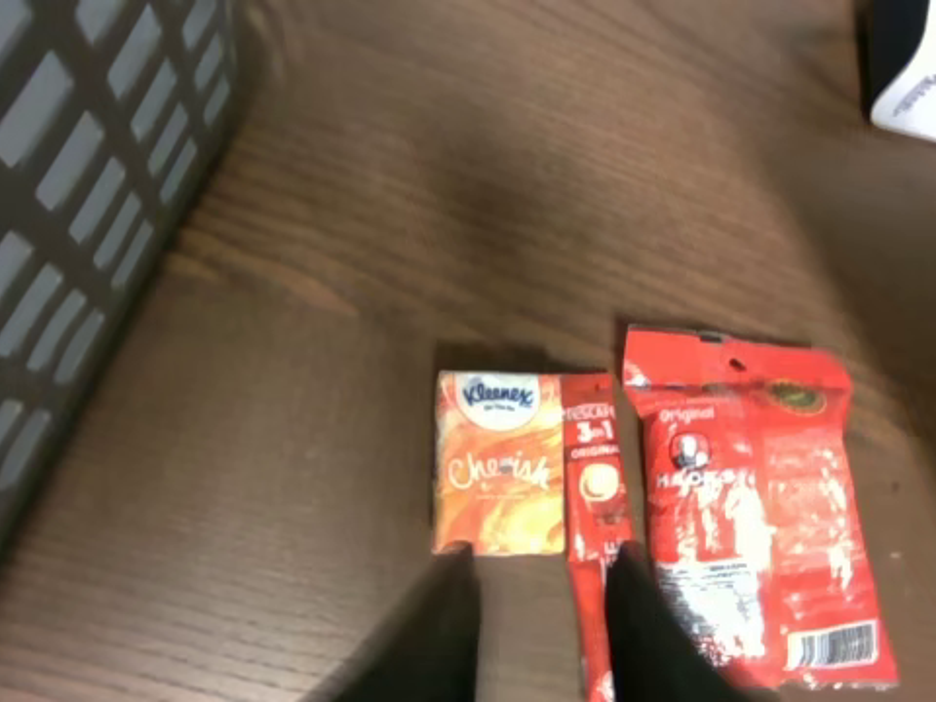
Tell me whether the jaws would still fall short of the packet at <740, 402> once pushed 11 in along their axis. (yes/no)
no
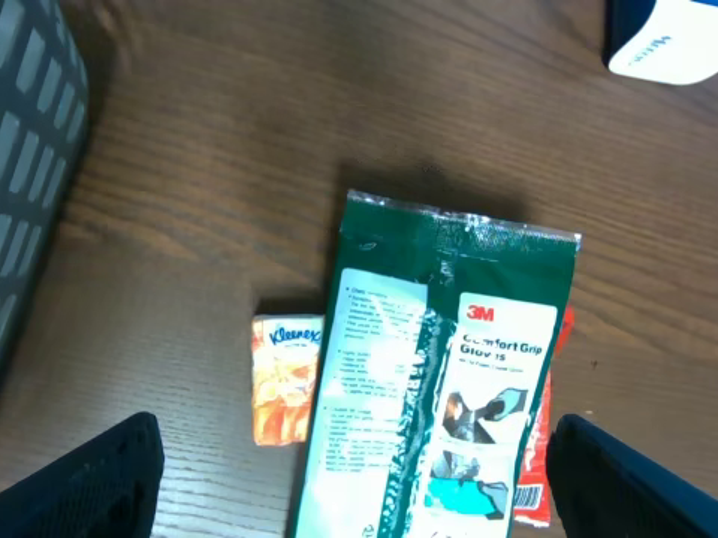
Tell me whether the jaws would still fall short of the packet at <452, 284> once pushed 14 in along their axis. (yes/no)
no
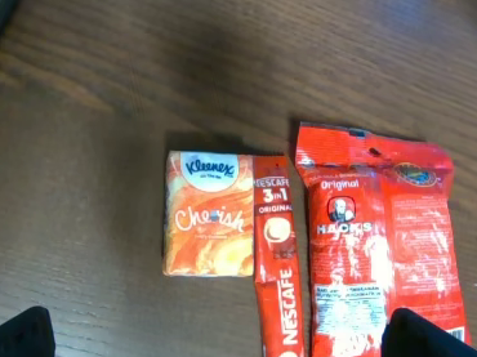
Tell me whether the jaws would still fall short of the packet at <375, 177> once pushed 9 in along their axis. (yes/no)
no
